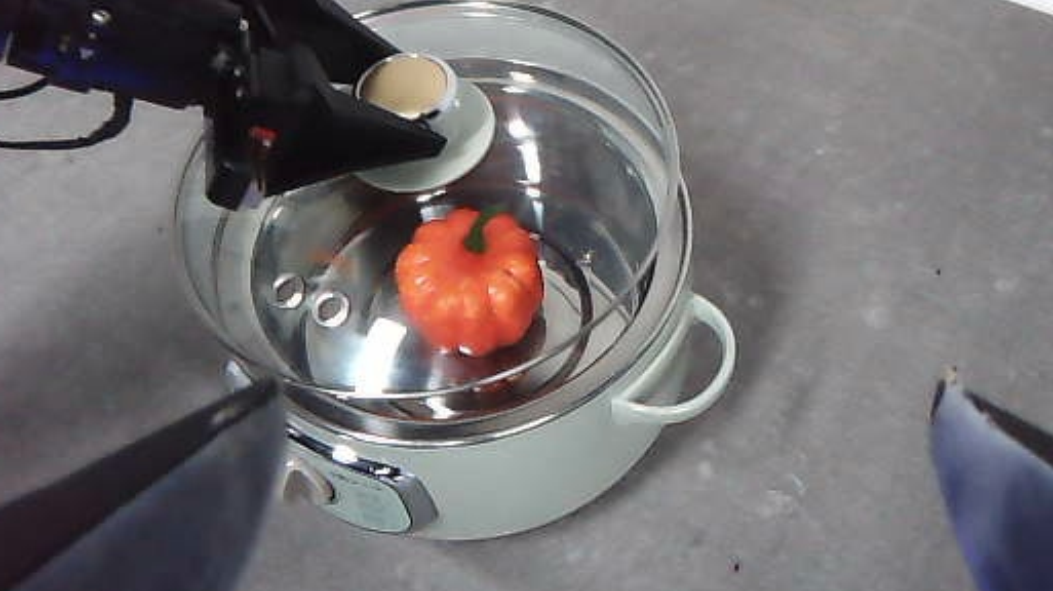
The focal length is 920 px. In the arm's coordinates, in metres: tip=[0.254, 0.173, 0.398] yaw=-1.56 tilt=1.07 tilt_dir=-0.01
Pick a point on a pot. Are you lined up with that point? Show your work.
Pot: pixel (415, 438)
Where the gripper would land if lowered vertically: below the picture
Error right in the picture ≈ -0.074 m
Error up in the picture ≈ 0.121 m
Picture right, in the arm's axes = (cos(yaw), sin(yaw)) = (cos(-1.56), sin(-1.56)) = (0.011, -1.000)
Picture up, in the arm's axes = (-sin(yaw), cos(yaw)) = (1.000, 0.011)
Move = error right × picture right + error up × picture up = -0.074 × (0.011, -1.000) + 0.121 × (1.000, 0.011) = (0.120, 0.075) m
Target = tip + move = (0.254, 0.173) + (0.120, 0.075) = (0.374, 0.248) m
Distance to move = √(0.120² + 0.075²) = 0.142 m
Lined up (within 0.02 m)? 0.142 ≥ 0.02, so no
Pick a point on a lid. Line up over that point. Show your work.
Lid: pixel (575, 144)
Where the gripper would land if lowered vertically: below the picture
Error right in the picture ≈ -0.010 m
Error up in the picture ≈ 0.308 m
Picture right, in the arm's axes = (cos(yaw), sin(yaw)) = (cos(-1.56), sin(-1.56)) = (0.011, -1.000)
Picture up, in the arm's axes = (-sin(yaw), cos(yaw)) = (1.000, 0.011)
Move = error right × picture right + error up × picture up = -0.010 × (0.011, -1.000) + 0.308 × (1.000, 0.011) = (0.308, 0.013) m
Target = tip + move = (0.254, 0.173) + (0.308, 0.013) = (0.562, 0.186) m
Distance to move = √(0.308² + 0.013²) = 0.308 m
Lined up already (within 0.02 m)? 0.308 ≥ 0.02, so no
